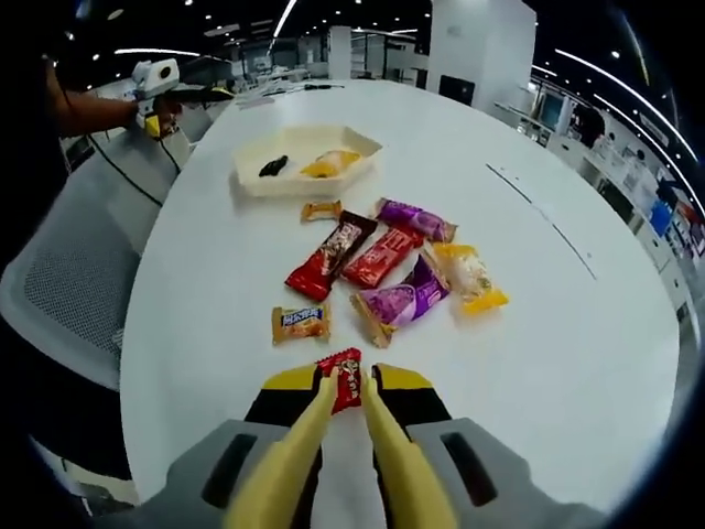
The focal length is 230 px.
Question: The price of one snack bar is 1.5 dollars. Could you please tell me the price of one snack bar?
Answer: 1.5 dollars

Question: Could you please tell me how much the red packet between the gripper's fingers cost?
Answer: I'm sorry, but I can't tell its price from the photo.

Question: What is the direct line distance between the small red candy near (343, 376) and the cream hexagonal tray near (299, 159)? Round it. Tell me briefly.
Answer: About 12 inches apart.

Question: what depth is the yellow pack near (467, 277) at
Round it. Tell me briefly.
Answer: Somewhere near 7 inches.

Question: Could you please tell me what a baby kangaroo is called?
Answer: It's called a joey.

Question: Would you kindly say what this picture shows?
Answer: It shows a gripper at a white table with colourful wrapped snacks and a cream tray on it.

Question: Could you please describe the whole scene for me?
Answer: A gripper with yellow fingers is reaching toward a small red packet on a white table, where several other wrapped snacks in red, purple, yellow and orange are spread out. Behind them is a cream tray holding a couple of items, and at the left an arm is holding another gripper-like device. The background looks like a large indoor workspace with a dark ceiling and bright strip lights.

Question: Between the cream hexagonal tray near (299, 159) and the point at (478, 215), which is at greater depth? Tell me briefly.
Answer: The cream hexagonal tray near (299, 159), by depth.

